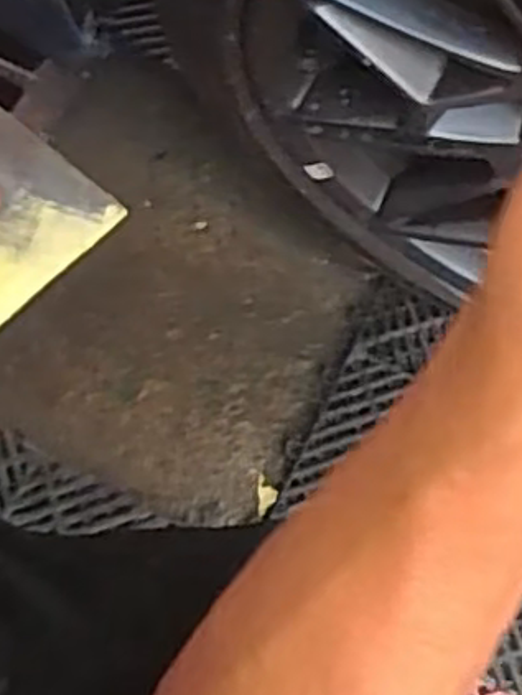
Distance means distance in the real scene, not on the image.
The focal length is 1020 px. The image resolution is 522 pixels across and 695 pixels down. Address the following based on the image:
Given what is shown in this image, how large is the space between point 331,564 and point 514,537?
48 mm

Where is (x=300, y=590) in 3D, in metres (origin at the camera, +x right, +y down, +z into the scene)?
(0.011, 0.065, 0.280)

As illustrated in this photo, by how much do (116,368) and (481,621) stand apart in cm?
70.1

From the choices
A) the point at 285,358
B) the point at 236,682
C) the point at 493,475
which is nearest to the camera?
the point at 493,475

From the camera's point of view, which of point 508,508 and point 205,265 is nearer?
point 508,508

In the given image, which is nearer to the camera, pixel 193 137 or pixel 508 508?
pixel 508 508

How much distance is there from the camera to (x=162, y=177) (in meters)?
0.98

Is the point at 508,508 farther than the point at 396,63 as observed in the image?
No

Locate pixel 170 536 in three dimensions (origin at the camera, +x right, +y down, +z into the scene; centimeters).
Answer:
(-4.1, 8.6, 47.9)

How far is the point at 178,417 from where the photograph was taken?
36.37 inches

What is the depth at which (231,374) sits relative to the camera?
3.052ft

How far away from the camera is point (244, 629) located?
0.958 ft

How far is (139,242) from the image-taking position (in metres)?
0.97

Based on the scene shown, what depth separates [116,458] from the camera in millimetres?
917

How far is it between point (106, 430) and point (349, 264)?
269 mm

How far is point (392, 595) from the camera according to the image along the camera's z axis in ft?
0.85

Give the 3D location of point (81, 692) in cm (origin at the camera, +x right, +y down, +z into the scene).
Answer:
(-7.1, 13.7, 42.3)

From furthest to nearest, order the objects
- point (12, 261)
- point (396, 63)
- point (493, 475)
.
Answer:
1. point (396, 63)
2. point (12, 261)
3. point (493, 475)

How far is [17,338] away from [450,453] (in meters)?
0.76

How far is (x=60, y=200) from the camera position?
0.52 m

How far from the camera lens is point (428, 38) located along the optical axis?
545 mm

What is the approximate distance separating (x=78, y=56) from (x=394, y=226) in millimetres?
279

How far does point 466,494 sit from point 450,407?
0.02m
